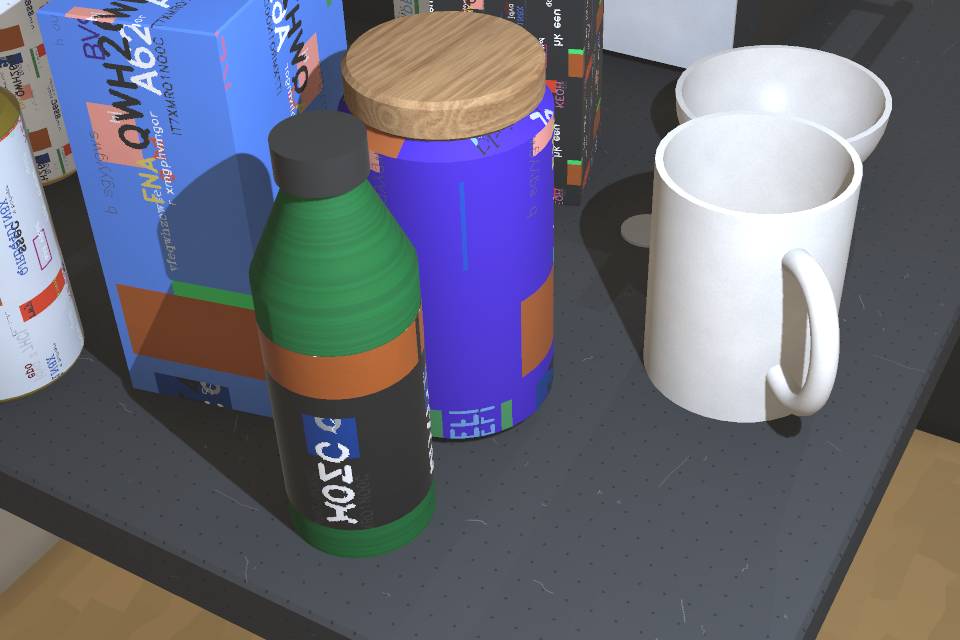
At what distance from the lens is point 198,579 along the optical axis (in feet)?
1.601

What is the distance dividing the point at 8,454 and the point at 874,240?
0.397 metres

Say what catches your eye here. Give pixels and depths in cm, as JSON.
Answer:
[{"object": "bottle", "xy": [343, 344], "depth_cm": 41.7}, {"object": "box", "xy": [187, 166], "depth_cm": 47.0}]

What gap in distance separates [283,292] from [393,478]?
8.6 cm

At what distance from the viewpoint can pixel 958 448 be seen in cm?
162.3

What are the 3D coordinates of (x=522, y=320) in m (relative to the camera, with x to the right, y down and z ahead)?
(0.016, 0.000, 0.494)

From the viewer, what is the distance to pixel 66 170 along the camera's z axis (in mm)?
683

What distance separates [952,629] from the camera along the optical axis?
1411 millimetres

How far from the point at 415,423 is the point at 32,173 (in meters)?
0.188

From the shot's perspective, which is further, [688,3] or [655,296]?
[688,3]

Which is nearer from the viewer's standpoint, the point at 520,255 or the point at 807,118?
the point at 520,255

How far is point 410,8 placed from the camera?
2.418 ft

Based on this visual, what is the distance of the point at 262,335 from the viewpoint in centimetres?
43.2

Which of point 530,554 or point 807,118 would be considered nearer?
point 530,554

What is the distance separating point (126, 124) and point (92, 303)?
159 mm

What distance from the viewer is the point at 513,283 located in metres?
0.480

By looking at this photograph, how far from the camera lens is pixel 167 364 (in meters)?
0.540

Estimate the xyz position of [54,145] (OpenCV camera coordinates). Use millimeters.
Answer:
(-216, -89, 671)
